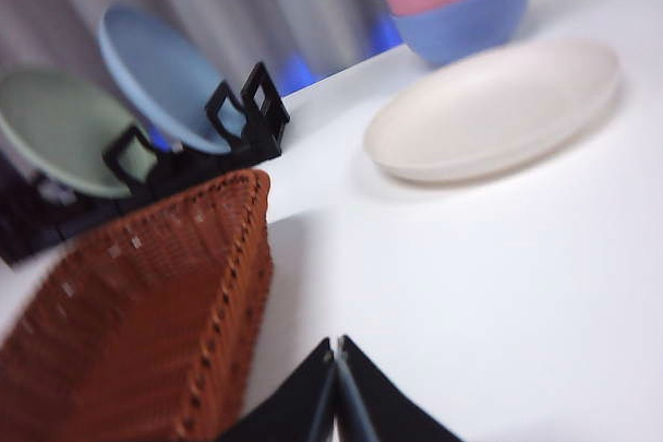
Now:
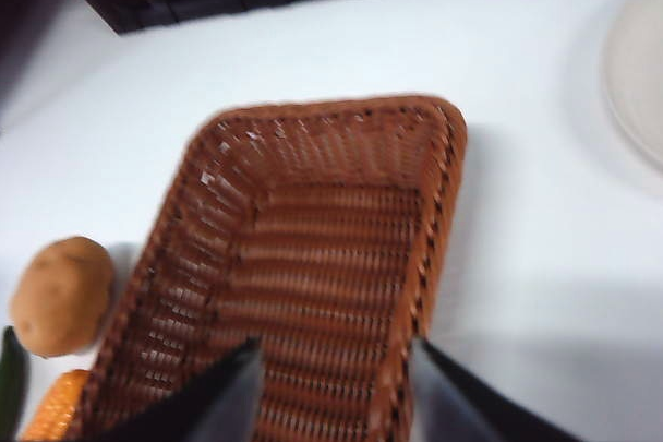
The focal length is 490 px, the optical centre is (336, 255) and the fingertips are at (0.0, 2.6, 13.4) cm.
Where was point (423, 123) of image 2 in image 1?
[240, 188]
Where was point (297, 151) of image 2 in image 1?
[152, 252]
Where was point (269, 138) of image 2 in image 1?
[127, 248]
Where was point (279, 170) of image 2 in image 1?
[138, 277]
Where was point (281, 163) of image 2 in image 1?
[140, 269]
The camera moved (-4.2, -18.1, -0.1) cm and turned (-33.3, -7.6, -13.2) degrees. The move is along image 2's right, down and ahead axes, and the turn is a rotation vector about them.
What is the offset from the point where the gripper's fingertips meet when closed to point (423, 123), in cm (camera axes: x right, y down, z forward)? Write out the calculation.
In image 1: (240, 188)
Lens distortion: small
Without the rotation = (240, 188) rotated by (33.3, 7.6, 13.2) degrees = (351, -186)
Parallax in y = -186 − 123 = -309 px
Pixels from centre = -186 − 255 = -441 px
Depth = (focal length × move down − pixels from centre × move ahead) / parallax = (490 × (-18.1) − (-441) × (-0.1)) / (-309) = (-8869 − 44.1) / (-309) = -8913.1 / (-309) = 28.8 cm
Right of the camera = (x − centre x) × depth / focal length = (423 − 336) × 28.8 / 490 = 5.1 cm
Down from the camera = (y − centre y) × depth / focal length = (123 − 255) × 28.8 / 490 = -7.8 cm
Offset = (right, down, depth) − fingertips = (5.1, -7.8, 28.8) − (0.0, 2.6, 13.4) = (5.1, -10.4, 15.4) cm
Between the fingers? no
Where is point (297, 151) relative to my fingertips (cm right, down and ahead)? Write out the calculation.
In image 1: (152, 252)
Lens distortion: small
Without the rotation = (152, 252) rotated by (33.3, 7.6, 13.2) degrees = (236, -108)
Parallax in y = -108 − 151 = -259 px
Pixels from centre = -108 − 255 = -363 px
Depth = (focal length × move down − pixels from centre × move ahead) / parallax = (490 × (-18.1) − (-363) × (-0.1)) / (-259) = (-8869 − 36.3) / (-259) = -8905.3 / (-259) = 34.4 cm
Right of the camera = (x − centre x) × depth / focal length = (297 − 336) × 34.4 / 490 = -2.7 cm
Down from the camera = (y − centre y) × depth / focal length = (151 − 255) × 34.4 / 490 = -7.3 cm
Offset = (right, down, depth) − fingertips = (-2.7, -7.3, 34.4) − (0.0, 2.6, 13.4) = (-2.7, -9.9, 21.0) cm
Between the fingers? no
